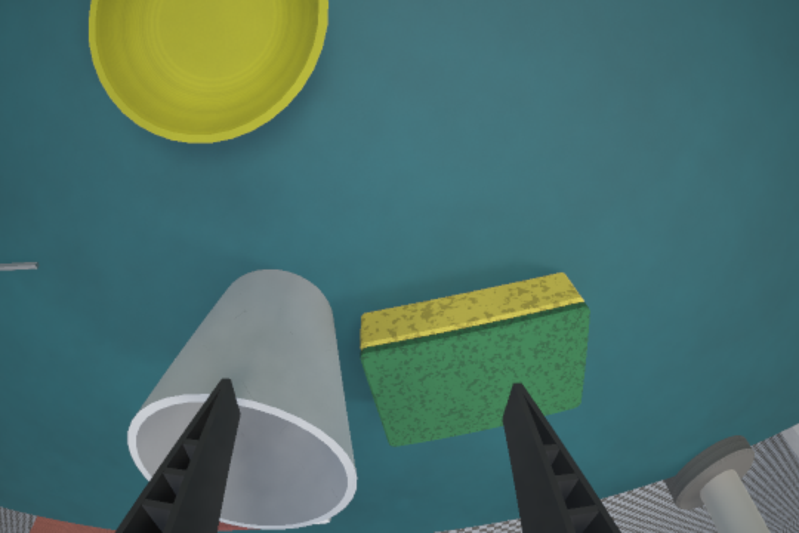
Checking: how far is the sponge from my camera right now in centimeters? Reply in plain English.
About 18.5 centimetres.
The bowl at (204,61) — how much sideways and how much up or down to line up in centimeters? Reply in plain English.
Move the gripper 6.3 centimetres left and 7.5 centimetres up.
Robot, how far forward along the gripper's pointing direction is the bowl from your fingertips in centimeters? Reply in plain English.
Roughly 9.0 centimetres.
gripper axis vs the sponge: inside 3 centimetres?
No
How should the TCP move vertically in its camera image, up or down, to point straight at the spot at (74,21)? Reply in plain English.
Up.
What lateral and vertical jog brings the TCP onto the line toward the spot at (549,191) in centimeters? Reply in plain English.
7.5 centimetres right and 1.9 centimetres up, roughly.
